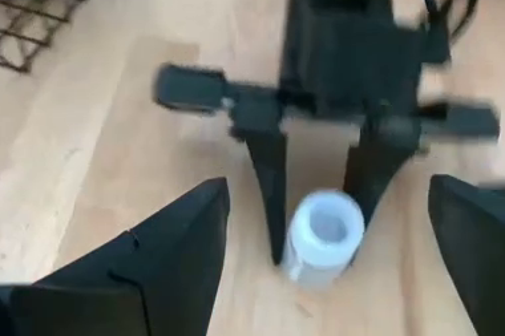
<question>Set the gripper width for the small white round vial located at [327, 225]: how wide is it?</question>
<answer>Around 3.0 cm.</answer>
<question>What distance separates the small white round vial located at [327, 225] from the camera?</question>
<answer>Around 19.3 cm.</answer>
